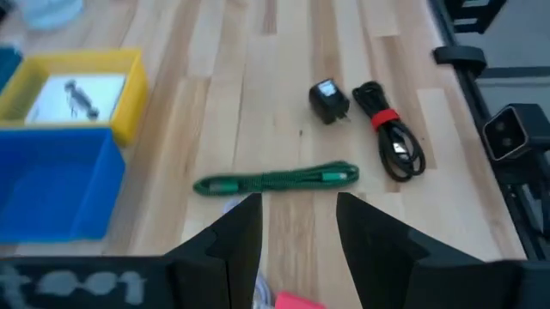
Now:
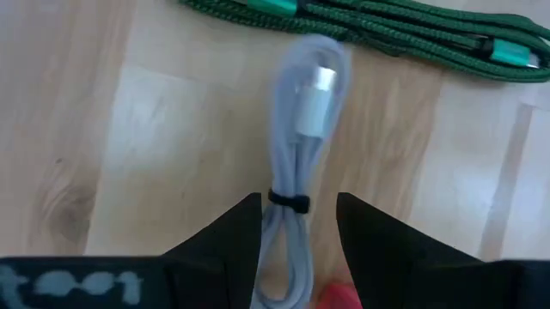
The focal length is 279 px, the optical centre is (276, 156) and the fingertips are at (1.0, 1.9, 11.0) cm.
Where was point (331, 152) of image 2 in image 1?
[269, 239]
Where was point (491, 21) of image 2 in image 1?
[318, 167]
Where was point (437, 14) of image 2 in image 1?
[296, 171]
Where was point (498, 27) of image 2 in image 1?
[323, 168]
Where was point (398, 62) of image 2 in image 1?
[287, 193]
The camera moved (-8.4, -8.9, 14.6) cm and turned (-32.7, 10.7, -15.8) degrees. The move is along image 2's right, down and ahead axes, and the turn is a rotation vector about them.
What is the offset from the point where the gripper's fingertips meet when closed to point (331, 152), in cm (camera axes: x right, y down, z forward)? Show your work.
Same point in image 1: (269, 239)
Lens distortion: small
With the camera's turn undone = (269, 239) rotated by (32.7, -10.7, 15.8) degrees = (215, 64)
Parallax in x = 215 - 331 = -116 px
Pixels from centre = 215 - 276 = -61 px
Depth = (focal length * move right - pixels from centre * move ahead) / parallax = (279 * (-8.4) - (-61) * 14.6) / (-116) = (-2343.6 - (-890.6)) / (-116) = -1453 / (-116) = 12.5 cm
Right of the camera = (x - centre x) * depth / focal length = (331 - 276) * 12.5 / 279 = 2.5 cm
Down from the camera = (y - centre y) * depth / focal length = (152 - 156) * 12.5 / 279 = -0.2 cm
From the fingertips = (right, down, depth) - fingertips = (2.5, -0.2, 12.5) - (1.0, 1.9, 11.0) = (1.5, -2.1, 1.5) cm
Would the fingertips close on that exact spot? no
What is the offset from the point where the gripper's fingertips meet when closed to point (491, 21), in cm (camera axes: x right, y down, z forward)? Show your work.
Same point in image 1: (318, 167)
Lens distortion: small
With the camera's turn undone = (318, 167) rotated by (32.7, -10.7, 15.8) degrees = (286, 1)
Parallax in x = 286 - 491 = -205 px
Pixels from centre = 286 - 276 = 10 px
Depth = (focal length * move right - pixels from centre * move ahead) / parallax = (279 * (-8.4) - 10 * 14.6) / (-205) = (-2343.6 - 146) / (-205) = -2489.6 / (-205) = 12.1 cm
Right of the camera ≈ 9.4 cm
Down from the camera ≈ -6.0 cm
From the fingertips = (right, down, depth) - fingertips = (9.4, -6.0, 12.1) - (1.0, 1.9, 11.0) = (8.4, -7.9, 1.1) cm
Would the fingertips close on that exact spot? no
